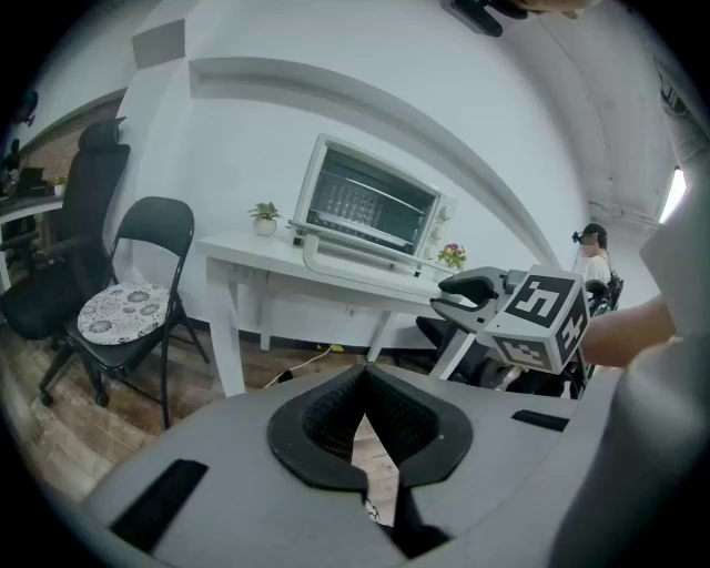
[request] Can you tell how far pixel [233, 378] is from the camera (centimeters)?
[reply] 38.4 centimeters.
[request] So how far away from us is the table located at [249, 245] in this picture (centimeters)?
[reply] 27.7 centimeters.
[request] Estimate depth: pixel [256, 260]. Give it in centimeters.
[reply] 25.2 centimeters.
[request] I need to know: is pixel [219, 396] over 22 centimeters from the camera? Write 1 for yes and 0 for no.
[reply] 1
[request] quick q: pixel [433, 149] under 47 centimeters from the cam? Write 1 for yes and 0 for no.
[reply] 0
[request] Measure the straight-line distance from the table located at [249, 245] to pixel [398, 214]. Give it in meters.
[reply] 0.383 meters.
